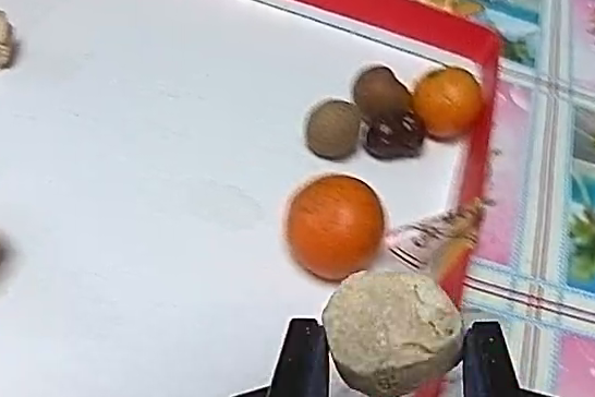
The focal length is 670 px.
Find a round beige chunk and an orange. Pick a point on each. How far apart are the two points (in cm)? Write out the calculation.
Round beige chunk: at (392, 326), depth ≈ 11.9 cm
Orange: at (332, 213), depth ≈ 20.7 cm
Offset across the image ≈ 2.4 cm
Depth offset = 20.7 − 11.9 = 8.8 cm
Straight-line distance = √(offset across the image² + depth offset²) = √(2.4² + 8.8²) = 9.1 cm
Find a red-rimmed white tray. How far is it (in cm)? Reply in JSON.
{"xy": [132, 164], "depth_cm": 23.5}
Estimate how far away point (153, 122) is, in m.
0.25
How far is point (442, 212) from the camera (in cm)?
25.9
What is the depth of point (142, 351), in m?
0.18
